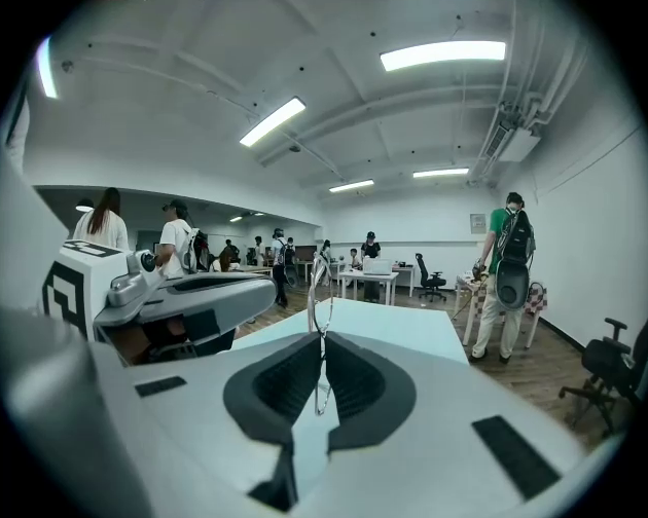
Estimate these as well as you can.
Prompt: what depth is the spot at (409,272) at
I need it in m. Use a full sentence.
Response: The spot at (409,272) has a depth from the camera of 3.70 metres.

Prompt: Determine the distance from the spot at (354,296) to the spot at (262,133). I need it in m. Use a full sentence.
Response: A string stretched from the spot at (354,296) to the spot at (262,133) would measure 3.11 metres.

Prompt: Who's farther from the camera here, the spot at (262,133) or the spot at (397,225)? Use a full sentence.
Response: Ranking the spot at (262,133) and the spot at (397,225) by depth, the farther comes out as the spot at (397,225).

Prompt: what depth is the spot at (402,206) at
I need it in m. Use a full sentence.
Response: The spot at (402,206) appears at a camera distance of 4.01 metres.

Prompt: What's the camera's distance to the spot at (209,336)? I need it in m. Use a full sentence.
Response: The distance from the camera to the spot at (209,336) comes out to 0.09 metres.

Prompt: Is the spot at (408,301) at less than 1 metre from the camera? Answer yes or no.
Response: No.

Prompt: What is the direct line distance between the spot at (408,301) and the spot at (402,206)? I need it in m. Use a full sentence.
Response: The real-world distance between the spot at (408,301) and the spot at (402,206) is approximately 2.66 metres.

